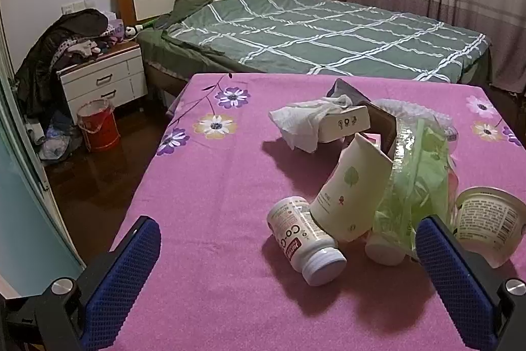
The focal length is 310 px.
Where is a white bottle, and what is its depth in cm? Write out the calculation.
Location: (305, 240)
Edge pixels: (284, 255), (321, 229)
Span in the image = √((321 - 284)² + (255 - 229)²) = 45 px
Physical span ≈ 4.0 cm
Depth = focal length × physical span / span in the image = 310 × 4.0 / 45 = 27.6 cm
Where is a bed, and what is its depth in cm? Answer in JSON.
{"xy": [327, 37], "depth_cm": 163.7}
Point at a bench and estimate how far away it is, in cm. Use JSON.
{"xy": [205, 282], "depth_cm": 26.8}
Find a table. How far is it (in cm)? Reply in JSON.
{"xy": [205, 257], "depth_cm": 29.3}
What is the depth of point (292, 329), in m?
0.229
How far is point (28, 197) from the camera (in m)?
0.647
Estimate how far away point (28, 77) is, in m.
1.440
